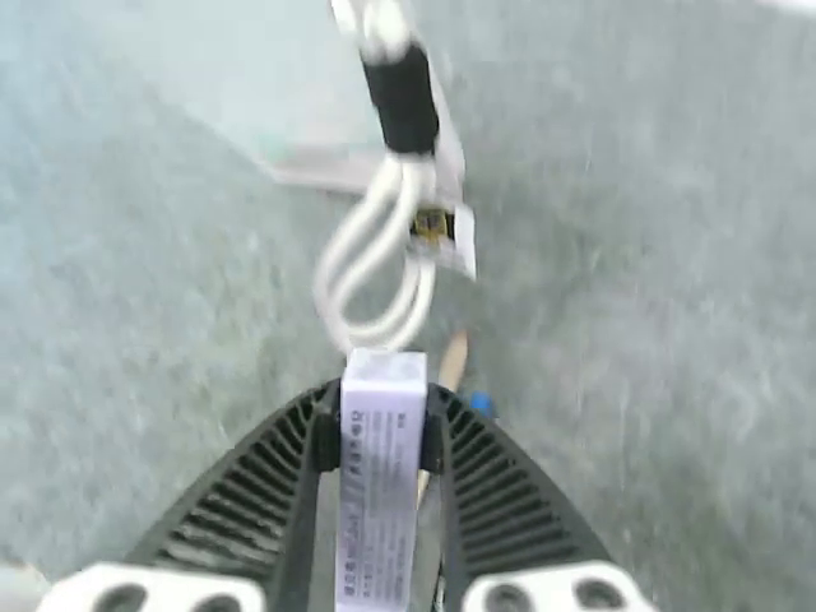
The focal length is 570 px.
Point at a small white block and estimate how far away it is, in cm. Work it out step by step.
Pixel: (380, 499)
Endpoints: (340, 479), (415, 483)
Apparent span = sqrt((415 - 340)**2 + (483 - 479)**2) = 75 px
True span ~ 1.6 cm
Depth = focal length * true span / apparent span = 570 * 1.6 / 75 = 12.2 cm
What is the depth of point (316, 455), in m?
0.115
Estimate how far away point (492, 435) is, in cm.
11.2
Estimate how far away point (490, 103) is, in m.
0.376
